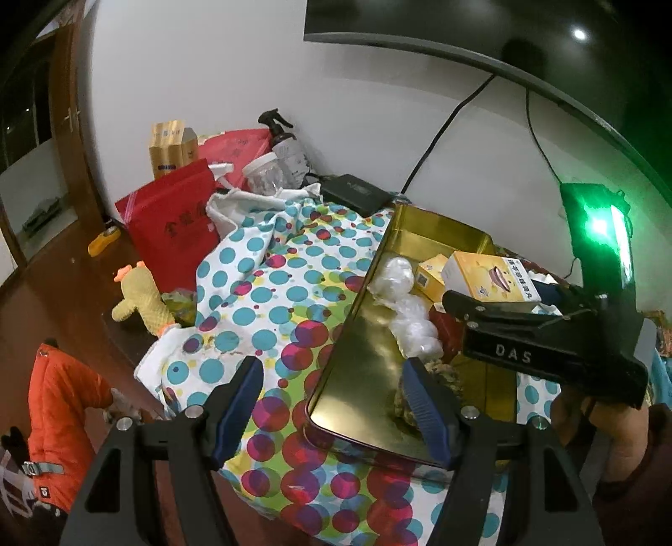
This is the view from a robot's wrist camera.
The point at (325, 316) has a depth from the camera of 265mm.
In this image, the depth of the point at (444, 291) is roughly 267mm.
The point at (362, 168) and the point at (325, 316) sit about 350mm from each other.
